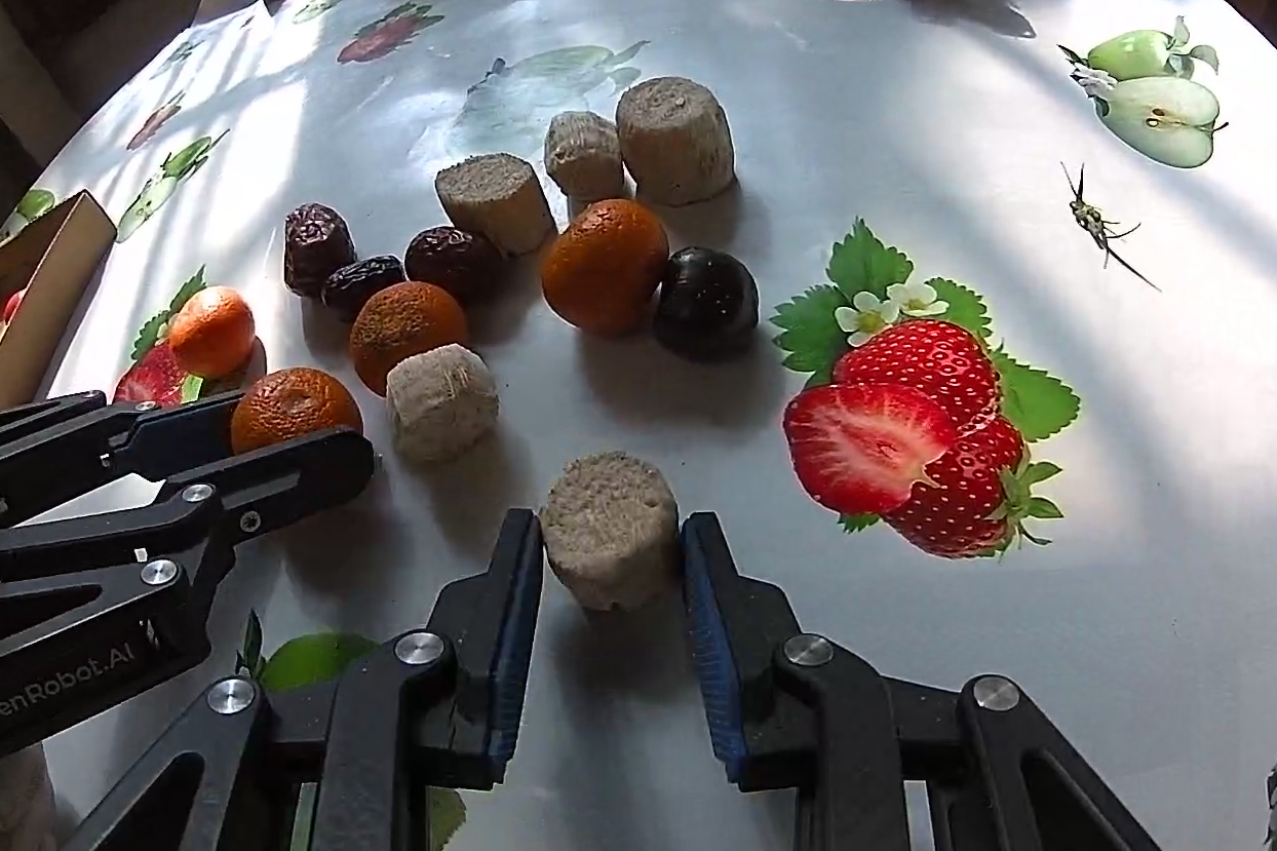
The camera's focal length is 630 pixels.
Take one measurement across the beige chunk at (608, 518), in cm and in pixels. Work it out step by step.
Physical size ~ 3.1 cm
Edges: (598, 452), (624, 609)
Apparent size = sqrt((624 - 598)**2 + (609 - 452)**2) = 159 px
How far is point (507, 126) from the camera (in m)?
0.236
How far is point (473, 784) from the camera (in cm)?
6.2
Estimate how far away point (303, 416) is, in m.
0.146
